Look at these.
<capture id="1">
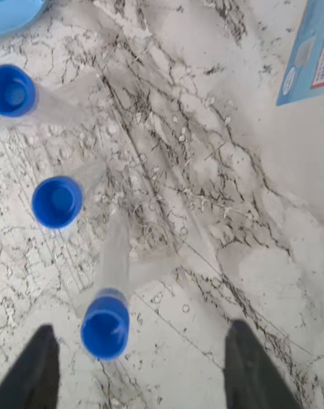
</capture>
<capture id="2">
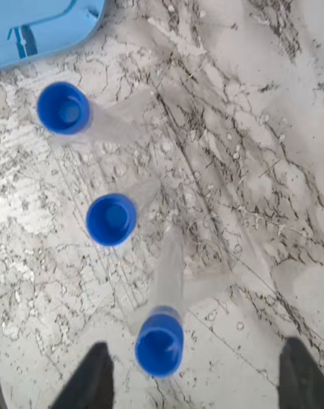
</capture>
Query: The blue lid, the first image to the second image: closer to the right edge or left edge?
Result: right edge
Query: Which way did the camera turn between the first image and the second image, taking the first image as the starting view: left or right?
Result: left
